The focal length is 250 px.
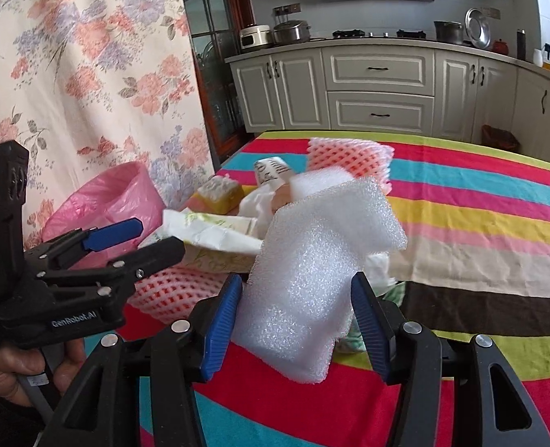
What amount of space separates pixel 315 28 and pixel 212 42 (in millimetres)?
900

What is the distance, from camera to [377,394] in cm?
14.1

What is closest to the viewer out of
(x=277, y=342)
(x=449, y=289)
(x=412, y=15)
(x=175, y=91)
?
(x=277, y=342)

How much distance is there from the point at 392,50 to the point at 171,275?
165.6cm

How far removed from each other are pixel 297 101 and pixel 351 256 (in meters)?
1.826

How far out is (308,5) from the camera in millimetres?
1519

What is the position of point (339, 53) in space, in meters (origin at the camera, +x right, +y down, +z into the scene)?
(0.397, -1.101, 1.319)

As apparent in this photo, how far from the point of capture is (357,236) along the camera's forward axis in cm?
12.1

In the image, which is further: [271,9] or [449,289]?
[271,9]

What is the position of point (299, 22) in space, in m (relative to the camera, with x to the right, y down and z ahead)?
(0.156, -1.562, 1.492)

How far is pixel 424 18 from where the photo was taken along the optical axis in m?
1.166

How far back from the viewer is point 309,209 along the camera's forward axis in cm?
12.7

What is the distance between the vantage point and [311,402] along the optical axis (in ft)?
0.492

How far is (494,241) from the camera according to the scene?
0.202 m

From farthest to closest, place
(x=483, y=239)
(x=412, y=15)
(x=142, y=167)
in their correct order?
(x=412, y=15), (x=142, y=167), (x=483, y=239)

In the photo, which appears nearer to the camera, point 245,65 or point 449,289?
point 449,289

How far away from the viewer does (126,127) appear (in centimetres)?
48.8

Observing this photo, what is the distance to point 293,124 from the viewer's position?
6.087 feet

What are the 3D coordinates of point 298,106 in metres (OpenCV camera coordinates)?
(0.166, -0.873, 1.724)

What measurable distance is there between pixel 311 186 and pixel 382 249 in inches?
4.70

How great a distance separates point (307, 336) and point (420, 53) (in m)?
1.673

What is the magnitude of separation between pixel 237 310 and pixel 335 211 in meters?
0.067

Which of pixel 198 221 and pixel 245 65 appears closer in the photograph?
pixel 198 221
